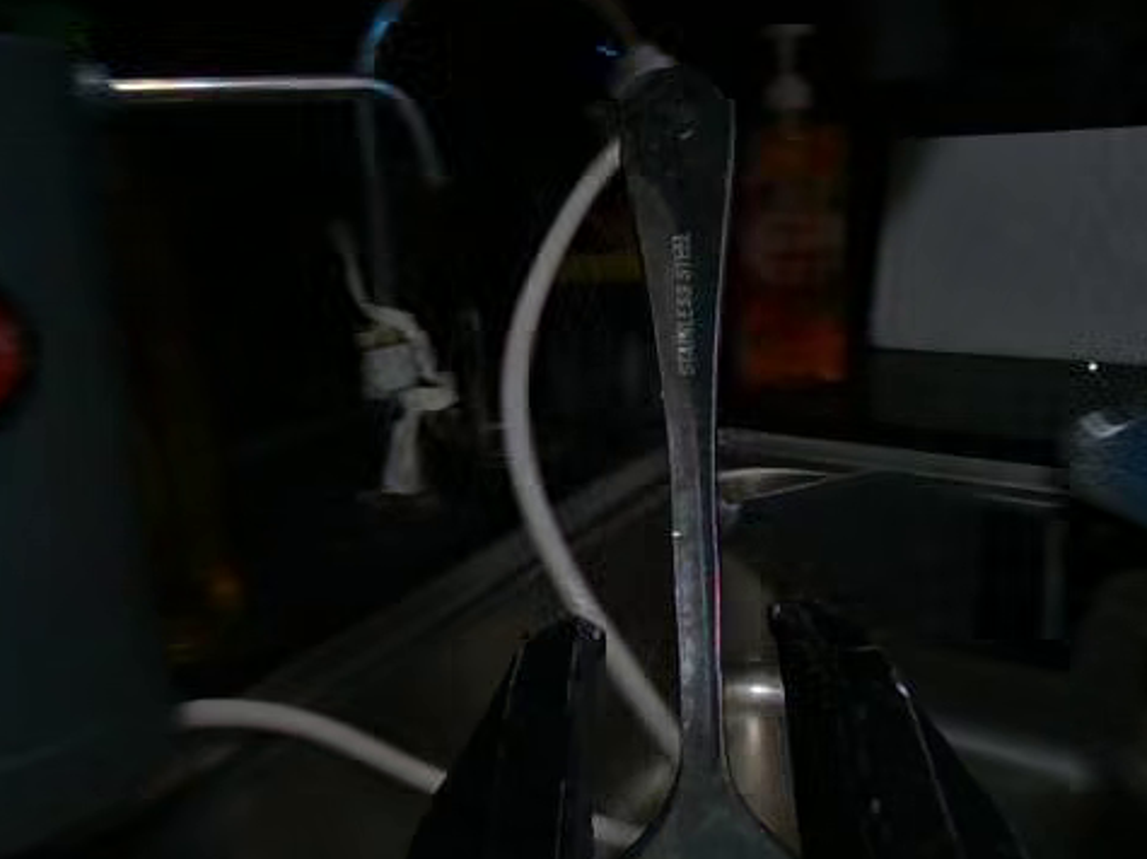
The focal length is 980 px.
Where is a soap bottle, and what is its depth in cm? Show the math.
Location: (790, 295)
Edge pixels: (790, 25), (790, 387)
Size in pixels = 387 - 25 = 362 px
True size: about 25.7 cm
Depth = focal length * true size / size in pixels = 980 * 25.7 / 362 = 69.6 cm
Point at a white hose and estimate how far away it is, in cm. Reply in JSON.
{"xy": [527, 483], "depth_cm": 38.5}
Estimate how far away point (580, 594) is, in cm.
35.8
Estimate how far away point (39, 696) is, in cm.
29.4
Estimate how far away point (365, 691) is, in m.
0.438
